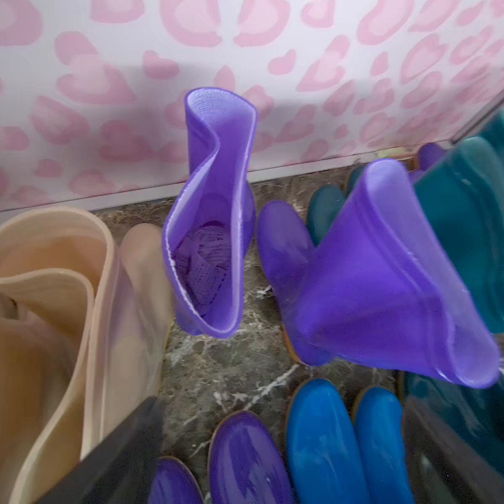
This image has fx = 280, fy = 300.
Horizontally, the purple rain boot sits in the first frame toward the right.
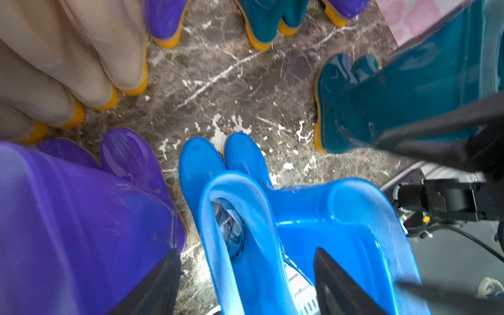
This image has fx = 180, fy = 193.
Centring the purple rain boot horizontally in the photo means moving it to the right.
